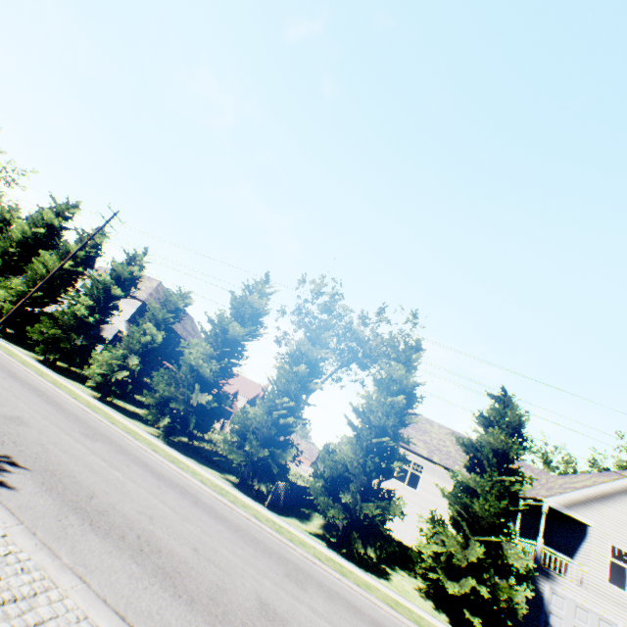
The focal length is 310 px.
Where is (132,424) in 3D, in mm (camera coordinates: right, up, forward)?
(-9748, -5996, 16906)

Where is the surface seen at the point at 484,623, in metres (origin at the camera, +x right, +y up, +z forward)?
(7.63, -13.83, 13.98)

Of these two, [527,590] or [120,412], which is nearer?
[527,590]

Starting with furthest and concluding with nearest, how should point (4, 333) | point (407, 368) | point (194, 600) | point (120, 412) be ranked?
point (4, 333)
point (120, 412)
point (407, 368)
point (194, 600)

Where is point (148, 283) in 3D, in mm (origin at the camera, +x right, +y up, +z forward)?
(-19565, 3541, 37156)

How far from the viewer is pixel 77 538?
15.8 feet

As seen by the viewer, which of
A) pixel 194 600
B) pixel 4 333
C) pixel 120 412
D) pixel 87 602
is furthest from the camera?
pixel 4 333

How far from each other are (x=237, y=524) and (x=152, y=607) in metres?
6.62

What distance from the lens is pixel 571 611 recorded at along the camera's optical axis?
16375 millimetres

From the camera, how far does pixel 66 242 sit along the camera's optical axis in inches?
1014

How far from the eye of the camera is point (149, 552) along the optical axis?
5.58 meters

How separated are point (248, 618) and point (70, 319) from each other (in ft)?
77.1

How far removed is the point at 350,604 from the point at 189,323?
1600 inches

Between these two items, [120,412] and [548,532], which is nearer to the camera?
[120,412]

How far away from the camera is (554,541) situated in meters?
20.5

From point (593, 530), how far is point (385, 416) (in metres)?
13.9

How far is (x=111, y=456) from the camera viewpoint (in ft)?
32.3

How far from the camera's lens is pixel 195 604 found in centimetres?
484

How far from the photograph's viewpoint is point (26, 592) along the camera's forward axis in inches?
134

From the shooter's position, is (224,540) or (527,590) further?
(527,590)

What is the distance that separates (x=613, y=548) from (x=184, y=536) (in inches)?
1069

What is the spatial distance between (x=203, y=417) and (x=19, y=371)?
8.82 m

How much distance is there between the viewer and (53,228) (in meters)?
28.3
